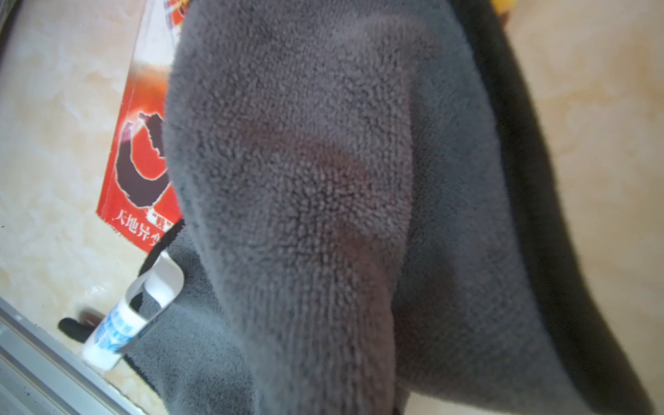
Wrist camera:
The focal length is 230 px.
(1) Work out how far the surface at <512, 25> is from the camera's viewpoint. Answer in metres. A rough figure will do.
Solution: 0.09 metres
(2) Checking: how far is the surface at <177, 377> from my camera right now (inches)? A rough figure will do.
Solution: 5 inches
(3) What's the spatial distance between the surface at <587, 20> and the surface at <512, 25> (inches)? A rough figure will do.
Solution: 1 inch
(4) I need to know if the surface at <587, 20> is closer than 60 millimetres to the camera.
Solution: No
